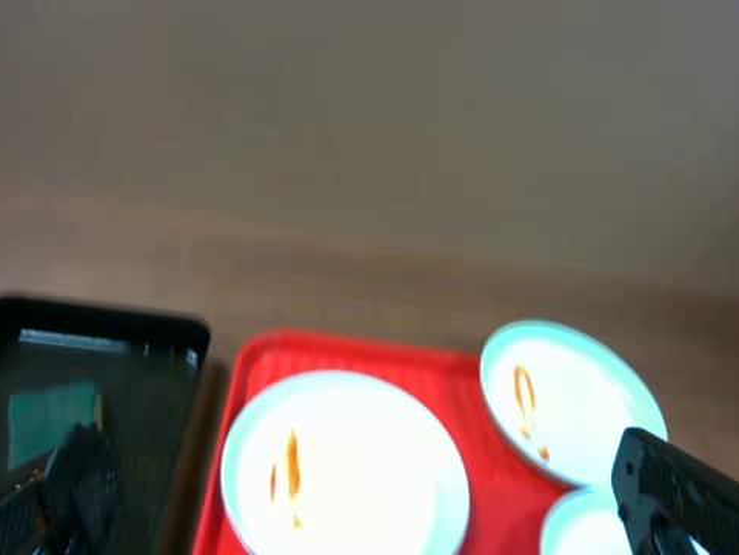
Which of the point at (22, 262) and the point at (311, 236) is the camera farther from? That's the point at (311, 236).
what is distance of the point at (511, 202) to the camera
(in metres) It's roughly 0.672 metres from the lens.
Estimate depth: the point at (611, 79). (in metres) I'd estimate 0.585 metres.
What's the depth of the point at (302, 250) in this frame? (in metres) 0.624 metres.
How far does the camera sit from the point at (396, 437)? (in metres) Approximately 0.419 metres.
